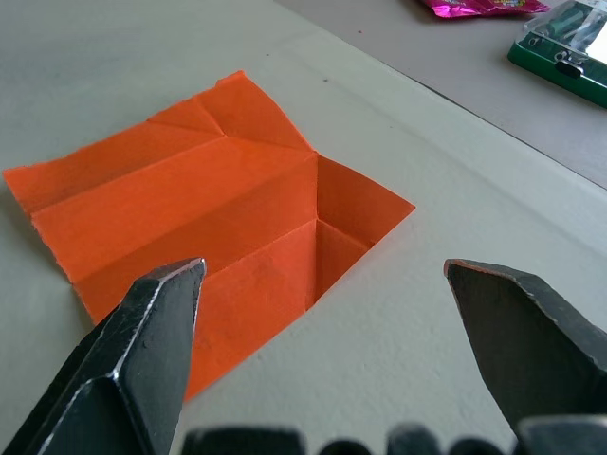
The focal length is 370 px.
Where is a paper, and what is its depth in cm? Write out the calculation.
Pixel: (215, 180)
Edge pixels: (82, 298), (297, 131)
Size in the image = √((297 - 82)² + (298 - 131)²) = 272 px
Physical size ≈ 13.6 cm
Distance from the camera = focal length · physical size / size in the image = 370 · 13.6 / 272 = 18.5 cm
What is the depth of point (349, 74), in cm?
25.3
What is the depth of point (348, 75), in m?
0.252
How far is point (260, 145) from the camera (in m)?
0.206
